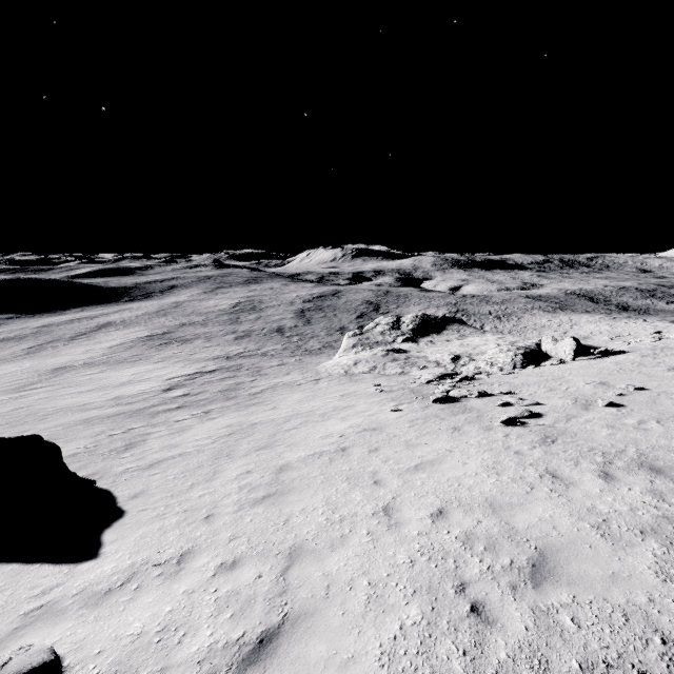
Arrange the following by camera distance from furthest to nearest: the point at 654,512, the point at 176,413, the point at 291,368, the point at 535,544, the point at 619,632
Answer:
1. the point at 291,368
2. the point at 176,413
3. the point at 654,512
4. the point at 535,544
5. the point at 619,632

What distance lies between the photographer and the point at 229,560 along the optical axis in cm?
620

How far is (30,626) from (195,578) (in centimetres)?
238

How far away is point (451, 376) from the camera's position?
2553cm

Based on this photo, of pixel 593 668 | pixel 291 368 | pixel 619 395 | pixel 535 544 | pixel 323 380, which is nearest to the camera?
pixel 593 668

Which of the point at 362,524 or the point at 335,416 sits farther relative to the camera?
the point at 335,416

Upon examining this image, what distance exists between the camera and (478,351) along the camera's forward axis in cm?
3375

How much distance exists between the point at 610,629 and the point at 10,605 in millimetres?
9070

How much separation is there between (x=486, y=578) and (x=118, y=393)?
2945 centimetres

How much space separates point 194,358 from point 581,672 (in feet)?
147

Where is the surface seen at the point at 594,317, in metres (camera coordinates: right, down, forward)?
(44.67, -3.38, 58.47)

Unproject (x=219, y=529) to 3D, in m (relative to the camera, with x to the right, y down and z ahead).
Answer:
(-2.55, 4.18, 7.33)

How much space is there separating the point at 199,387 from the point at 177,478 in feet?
60.1

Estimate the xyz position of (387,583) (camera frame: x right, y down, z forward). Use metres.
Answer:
(0.76, 3.77, 5.14)

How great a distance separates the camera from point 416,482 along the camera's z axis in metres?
8.38

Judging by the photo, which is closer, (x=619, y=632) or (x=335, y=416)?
(x=619, y=632)

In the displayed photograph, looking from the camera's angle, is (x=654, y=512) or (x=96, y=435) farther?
(x=96, y=435)

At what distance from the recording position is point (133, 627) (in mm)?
4922

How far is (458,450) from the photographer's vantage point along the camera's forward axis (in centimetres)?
1013

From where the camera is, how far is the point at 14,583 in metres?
6.29

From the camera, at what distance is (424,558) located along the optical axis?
560 cm

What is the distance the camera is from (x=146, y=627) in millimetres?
4891

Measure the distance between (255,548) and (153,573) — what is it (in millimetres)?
1809
